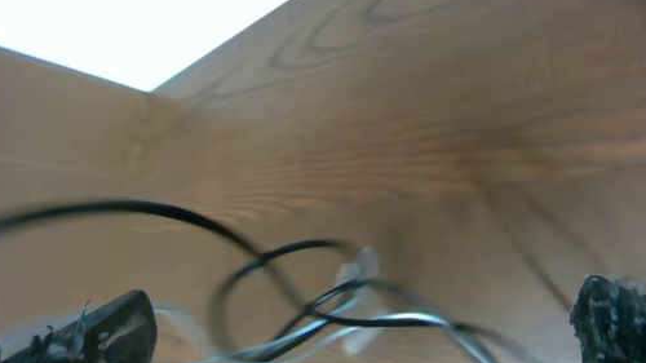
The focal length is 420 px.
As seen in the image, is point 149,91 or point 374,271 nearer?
point 374,271

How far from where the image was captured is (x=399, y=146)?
1.515 ft

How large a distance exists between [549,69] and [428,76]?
0.13 m

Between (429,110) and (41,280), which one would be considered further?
(41,280)

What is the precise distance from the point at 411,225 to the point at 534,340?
0.15 metres

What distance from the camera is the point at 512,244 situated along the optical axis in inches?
13.97

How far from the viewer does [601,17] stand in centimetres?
33.0

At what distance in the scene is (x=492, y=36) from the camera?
0.40 m

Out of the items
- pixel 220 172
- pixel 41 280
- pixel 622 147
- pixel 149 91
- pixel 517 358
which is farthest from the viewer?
pixel 149 91

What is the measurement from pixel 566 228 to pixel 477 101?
0.15m

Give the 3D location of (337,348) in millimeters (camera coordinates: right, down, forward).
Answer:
(18, 190, 480)

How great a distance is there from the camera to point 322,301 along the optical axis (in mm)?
509

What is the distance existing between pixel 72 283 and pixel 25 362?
0.98 metres

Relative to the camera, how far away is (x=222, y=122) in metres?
0.76

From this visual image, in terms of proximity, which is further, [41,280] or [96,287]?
[96,287]

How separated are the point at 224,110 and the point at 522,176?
55.0 centimetres

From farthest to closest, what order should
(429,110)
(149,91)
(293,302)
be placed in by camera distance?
(149,91) > (293,302) > (429,110)

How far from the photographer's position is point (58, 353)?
0.232 ft

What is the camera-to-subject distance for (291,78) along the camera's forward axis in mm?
632

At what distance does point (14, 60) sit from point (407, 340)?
3.046ft

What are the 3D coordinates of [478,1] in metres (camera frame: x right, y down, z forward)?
(0.162, -0.186, 0.419)

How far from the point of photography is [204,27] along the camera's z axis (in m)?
0.77

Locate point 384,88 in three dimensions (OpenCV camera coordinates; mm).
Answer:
(74, -111, 495)
